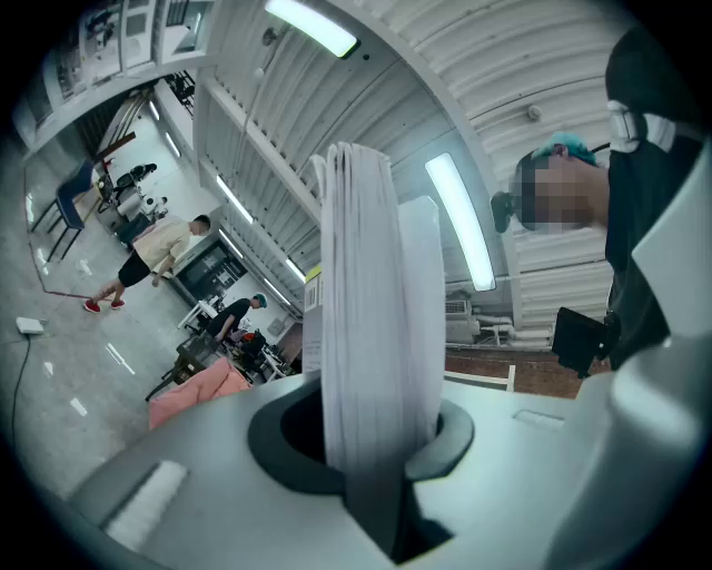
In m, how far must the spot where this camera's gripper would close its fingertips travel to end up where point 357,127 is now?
1.946

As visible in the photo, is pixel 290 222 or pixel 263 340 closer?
pixel 290 222

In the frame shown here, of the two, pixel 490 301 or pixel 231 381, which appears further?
pixel 490 301

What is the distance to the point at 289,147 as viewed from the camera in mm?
1778

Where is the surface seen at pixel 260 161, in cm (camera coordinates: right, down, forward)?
(-153.4, -197.5, 217.0)

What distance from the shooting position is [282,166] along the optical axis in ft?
6.216

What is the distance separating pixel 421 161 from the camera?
1256 mm

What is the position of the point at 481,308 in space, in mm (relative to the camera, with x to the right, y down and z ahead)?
(1678, 335, 1952)

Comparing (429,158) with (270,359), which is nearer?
(429,158)

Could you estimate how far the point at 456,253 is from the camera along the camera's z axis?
1682 millimetres

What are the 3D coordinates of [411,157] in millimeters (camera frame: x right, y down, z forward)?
(495, -1136, 1270)

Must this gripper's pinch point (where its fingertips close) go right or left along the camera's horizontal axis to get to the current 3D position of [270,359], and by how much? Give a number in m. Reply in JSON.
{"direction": "left", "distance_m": 2.482}

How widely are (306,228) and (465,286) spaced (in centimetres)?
254.8

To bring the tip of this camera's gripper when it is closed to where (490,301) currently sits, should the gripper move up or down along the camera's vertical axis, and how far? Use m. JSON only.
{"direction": "down", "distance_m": 0.164}

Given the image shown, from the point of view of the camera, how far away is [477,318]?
185.9 cm

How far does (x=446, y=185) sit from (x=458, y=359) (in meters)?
2.230

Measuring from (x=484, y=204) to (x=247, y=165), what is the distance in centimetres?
357.8

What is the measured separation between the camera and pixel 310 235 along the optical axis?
286.8 cm

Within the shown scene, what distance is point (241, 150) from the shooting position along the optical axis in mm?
2146

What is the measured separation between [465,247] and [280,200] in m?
2.838

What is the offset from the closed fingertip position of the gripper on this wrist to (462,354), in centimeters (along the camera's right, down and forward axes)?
(152.2, 96.4, 198.7)

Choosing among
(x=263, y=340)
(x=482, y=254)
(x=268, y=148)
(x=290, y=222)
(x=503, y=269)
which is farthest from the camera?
(x=263, y=340)

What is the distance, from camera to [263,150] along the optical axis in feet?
5.686

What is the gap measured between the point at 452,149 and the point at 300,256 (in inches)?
128.89

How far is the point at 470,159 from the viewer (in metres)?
1.029

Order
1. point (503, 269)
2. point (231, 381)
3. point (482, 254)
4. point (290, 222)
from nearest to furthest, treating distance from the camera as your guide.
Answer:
point (231, 381), point (482, 254), point (503, 269), point (290, 222)

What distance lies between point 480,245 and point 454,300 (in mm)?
968
